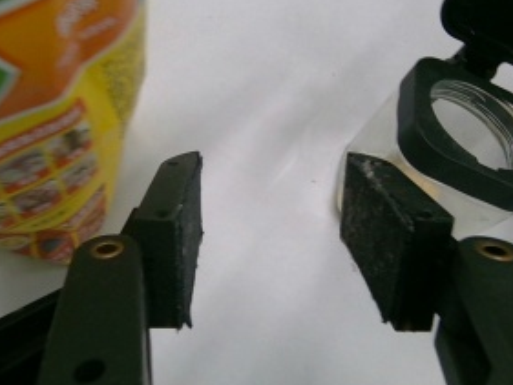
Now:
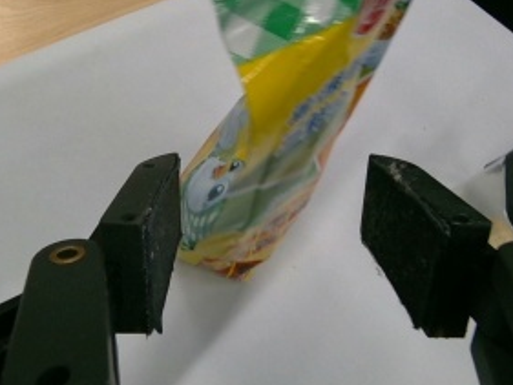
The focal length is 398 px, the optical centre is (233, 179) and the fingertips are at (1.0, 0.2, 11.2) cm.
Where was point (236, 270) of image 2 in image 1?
[41, 248]
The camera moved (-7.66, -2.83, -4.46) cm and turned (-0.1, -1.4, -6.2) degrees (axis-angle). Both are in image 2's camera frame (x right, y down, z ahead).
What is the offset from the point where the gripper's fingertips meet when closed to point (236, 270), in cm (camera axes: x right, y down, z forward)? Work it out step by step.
Match in image 1: (41, 248)
Lens distortion: small
Corrected for the turn = (41, 248) rotated by (0.1, 1.4, 6.2) degrees = (47, 226)
Parallax in x = 47 − 236 = -189 px
Pixels from centre = 47 − 233 = -186 px
Depth = (focal length × move right − pixels from centre × move ahead) / parallax = (398 × (-7.66) − (-186) × (-4.46)) / (-189) = (-3048.68 − 829.56) / (-189) = -3878.24 / (-189) = 20.5 cm
Right of the camera = (x − centre x) × depth / focal length = (236 − 233) × 20.5 / 398 = 0.2 cm
Down from the camera = (y − centre y) × depth / focal length = (270 − 179) × 20.5 / 398 = 4.7 cm
From the fingertips = (right, down, depth) − fingertips = (0.2, 4.7, 20.5) − (1.0, 0.2, 11.2) = (-0.8, 4.5, 9.3) cm
Between the fingers? no
